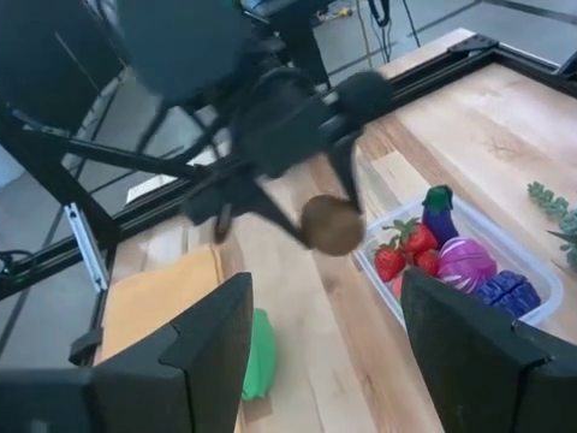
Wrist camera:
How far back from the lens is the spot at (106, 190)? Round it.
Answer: 293 centimeters
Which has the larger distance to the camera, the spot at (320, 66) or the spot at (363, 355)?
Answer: the spot at (320, 66)
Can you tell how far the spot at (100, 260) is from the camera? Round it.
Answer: 64 centimeters
